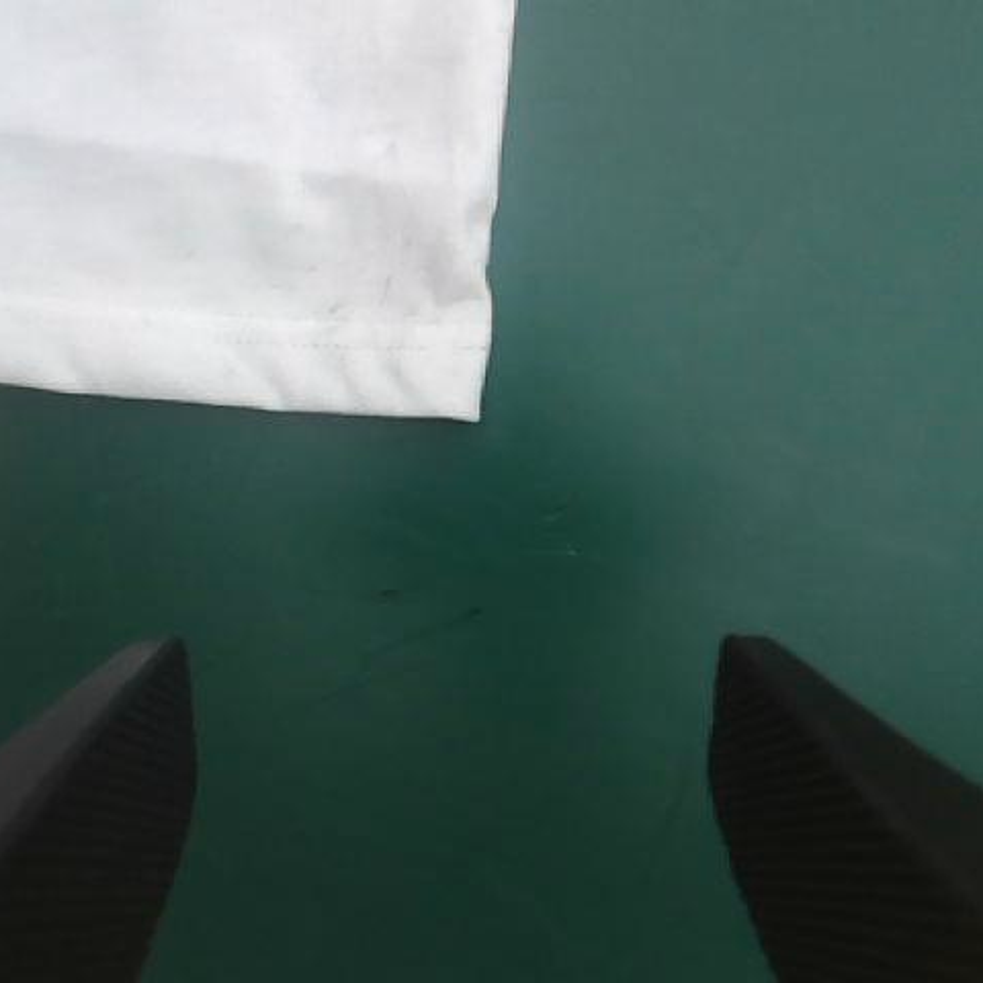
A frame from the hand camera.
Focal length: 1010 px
Input: Looking down from my wrist, is the T-shirt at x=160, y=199 off to my left?
Output: Yes
Input: How far does the hand need to go straight ahead to be even with the T-shirt? Measure in cm. Number only.
Output: 12.0
Input: I want to point straight at the T-shirt. In my camera view, up or down?
Output: up
